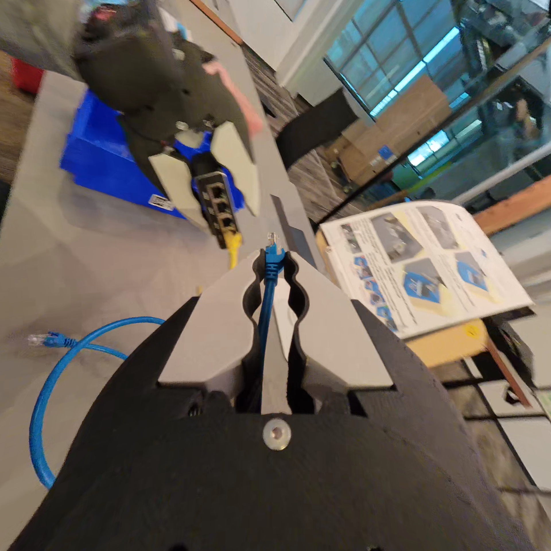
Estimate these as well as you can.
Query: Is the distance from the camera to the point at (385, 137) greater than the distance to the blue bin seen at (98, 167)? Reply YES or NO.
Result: YES.
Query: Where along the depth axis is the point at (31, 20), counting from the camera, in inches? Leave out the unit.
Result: 7.5
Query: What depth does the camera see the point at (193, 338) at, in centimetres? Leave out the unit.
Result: 7.6
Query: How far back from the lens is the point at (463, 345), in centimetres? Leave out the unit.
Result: 42.1
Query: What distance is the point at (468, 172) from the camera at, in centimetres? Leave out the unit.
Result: 399.1
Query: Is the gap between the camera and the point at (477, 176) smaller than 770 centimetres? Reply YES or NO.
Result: YES.
